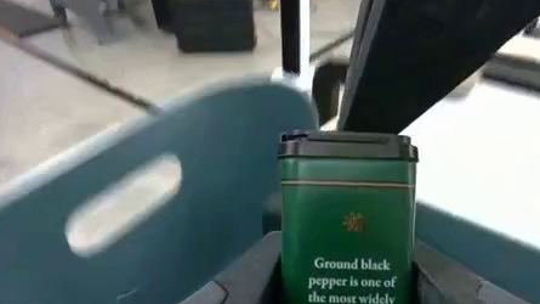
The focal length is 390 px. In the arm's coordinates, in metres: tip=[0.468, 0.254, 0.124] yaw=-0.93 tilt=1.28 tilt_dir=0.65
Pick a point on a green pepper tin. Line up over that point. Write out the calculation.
Green pepper tin: at (347, 264)
Spot straight below the gripper: (339, 250)
Offset right in the picture ≈ -0.001 m
Offset up in the picture ≈ -0.021 m
Picture right, in the arm's axes = (cos(yaw), sin(yaw)) = (cos(-0.93), sin(-0.93)) = (0.598, -0.802)
Picture up, in the arm's axes = (-sin(yaw), cos(yaw)) = (0.802, 0.598)
Move = offset right * picture right + offset up * picture up = -0.001 * (0.598, -0.802) + (-0.021) * (0.802, 0.598) = (-0.017, -0.012) m
Target = tip + move = (0.468, 0.254) + (-0.017, -0.012) = (0.451, 0.242) m
Length of the move = sqrt((-0.017)^2 + (-0.012)^2) = 0.021 m
Lined up before the move (within 0.02 m)? 0.021 >= 0.02, so no
